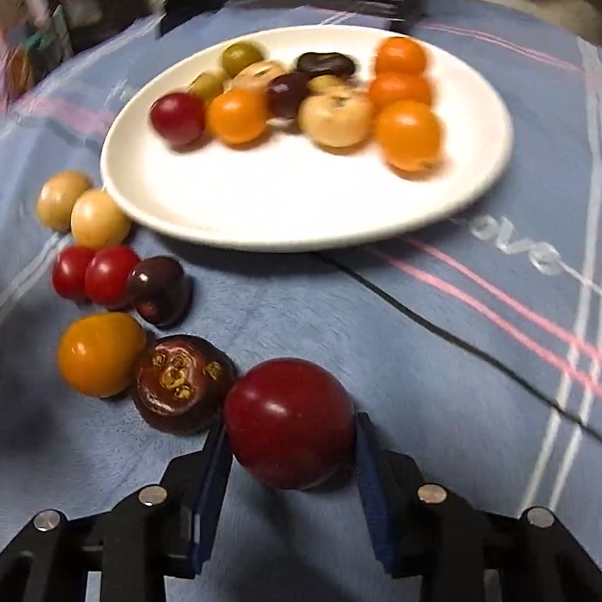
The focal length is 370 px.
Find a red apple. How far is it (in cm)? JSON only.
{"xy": [290, 414], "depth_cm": 9.7}
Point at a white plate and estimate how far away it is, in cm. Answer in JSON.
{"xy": [280, 196], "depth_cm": 18.9}
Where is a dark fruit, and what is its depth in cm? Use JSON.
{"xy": [176, 114], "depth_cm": 19.2}
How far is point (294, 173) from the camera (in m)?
0.20
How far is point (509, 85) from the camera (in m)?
0.22
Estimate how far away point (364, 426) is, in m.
0.11
